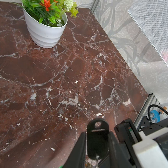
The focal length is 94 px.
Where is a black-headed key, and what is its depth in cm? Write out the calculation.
Position in the image: (97, 143)
Edge pixels: (98, 118), (98, 159)
Size in pixels = 159 - 118 = 41 px
True size ≈ 4.1 cm
Distance = focal length · true size / size in pixels = 94 · 4.1 / 41 = 9.4 cm
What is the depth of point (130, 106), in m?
0.506
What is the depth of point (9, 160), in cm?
22.3
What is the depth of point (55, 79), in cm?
35.5
